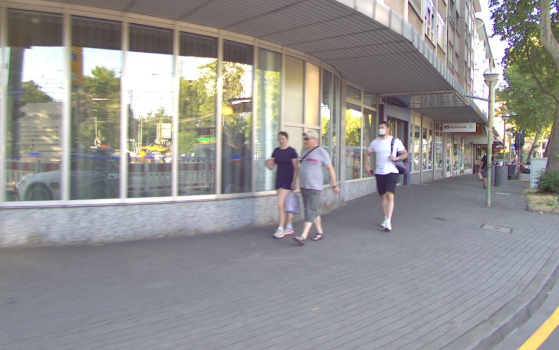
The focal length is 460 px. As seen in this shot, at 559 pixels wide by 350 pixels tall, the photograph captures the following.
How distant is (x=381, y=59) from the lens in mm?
9533

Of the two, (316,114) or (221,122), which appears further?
(316,114)

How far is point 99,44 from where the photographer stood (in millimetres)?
6385

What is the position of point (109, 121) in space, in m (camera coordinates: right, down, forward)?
(-2.40, -0.73, 6.43)

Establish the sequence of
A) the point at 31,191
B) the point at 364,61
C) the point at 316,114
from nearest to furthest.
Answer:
the point at 31,191, the point at 316,114, the point at 364,61

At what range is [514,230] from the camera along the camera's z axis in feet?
29.8

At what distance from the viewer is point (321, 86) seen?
913 cm

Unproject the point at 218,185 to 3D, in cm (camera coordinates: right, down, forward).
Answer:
(-95, 16, 712)

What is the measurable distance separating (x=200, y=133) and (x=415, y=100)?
1116cm

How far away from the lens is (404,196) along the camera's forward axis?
523 inches

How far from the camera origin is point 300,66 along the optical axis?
8.55 m

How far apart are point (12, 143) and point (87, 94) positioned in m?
1.13

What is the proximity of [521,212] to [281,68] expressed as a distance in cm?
788

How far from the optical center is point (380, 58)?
9350mm

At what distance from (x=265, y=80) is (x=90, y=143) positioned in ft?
10.4

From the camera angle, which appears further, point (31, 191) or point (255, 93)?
point (255, 93)

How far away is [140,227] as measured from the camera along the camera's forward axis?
6.45 metres

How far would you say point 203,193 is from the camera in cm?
725

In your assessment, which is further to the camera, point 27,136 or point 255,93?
point 255,93

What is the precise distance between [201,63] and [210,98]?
0.56 m

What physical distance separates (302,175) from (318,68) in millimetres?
3070

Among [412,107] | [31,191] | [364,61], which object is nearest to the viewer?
[31,191]

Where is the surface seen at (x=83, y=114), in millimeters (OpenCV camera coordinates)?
(-2712, -810, 6318)
